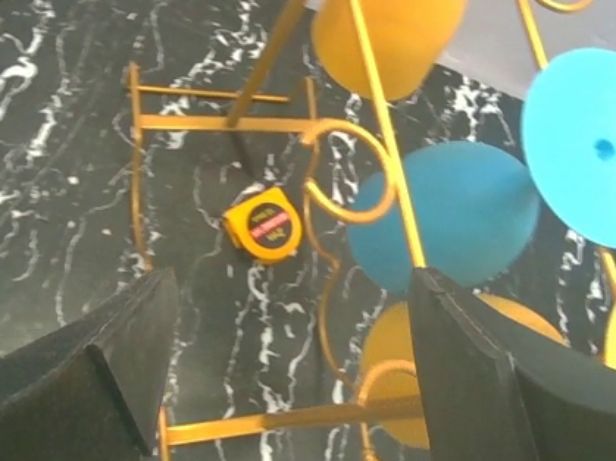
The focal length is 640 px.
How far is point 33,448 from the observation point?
0.232 feet

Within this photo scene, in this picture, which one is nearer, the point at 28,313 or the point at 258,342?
the point at 28,313

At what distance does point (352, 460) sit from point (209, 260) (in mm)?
197

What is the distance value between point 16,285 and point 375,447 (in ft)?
1.007

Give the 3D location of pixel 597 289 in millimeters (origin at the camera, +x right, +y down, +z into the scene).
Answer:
(304, 62, 675)

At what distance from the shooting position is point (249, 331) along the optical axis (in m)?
0.516

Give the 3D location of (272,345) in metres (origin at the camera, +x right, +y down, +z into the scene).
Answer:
(-0.029, 0.093, 0.521)

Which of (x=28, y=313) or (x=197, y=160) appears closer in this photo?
(x=28, y=313)

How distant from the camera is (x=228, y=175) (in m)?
0.548

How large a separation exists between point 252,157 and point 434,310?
0.453 metres

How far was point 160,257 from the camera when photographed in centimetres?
50.5

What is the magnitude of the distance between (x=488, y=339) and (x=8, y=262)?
17.25 inches

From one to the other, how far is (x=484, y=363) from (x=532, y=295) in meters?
0.587

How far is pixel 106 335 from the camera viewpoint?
3.93 inches

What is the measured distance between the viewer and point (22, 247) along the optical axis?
0.467m

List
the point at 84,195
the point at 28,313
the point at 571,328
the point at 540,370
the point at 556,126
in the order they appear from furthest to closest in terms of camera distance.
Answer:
the point at 571,328, the point at 84,195, the point at 28,313, the point at 556,126, the point at 540,370

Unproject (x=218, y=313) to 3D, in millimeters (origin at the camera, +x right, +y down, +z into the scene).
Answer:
(-71, 66, 510)

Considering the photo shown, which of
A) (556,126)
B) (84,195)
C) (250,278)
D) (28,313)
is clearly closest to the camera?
(556,126)

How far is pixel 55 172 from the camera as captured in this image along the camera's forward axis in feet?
1.613

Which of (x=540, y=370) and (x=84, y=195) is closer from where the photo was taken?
(x=540, y=370)

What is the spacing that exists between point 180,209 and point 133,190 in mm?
41

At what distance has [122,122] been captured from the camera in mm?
525

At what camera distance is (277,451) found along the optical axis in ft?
1.631
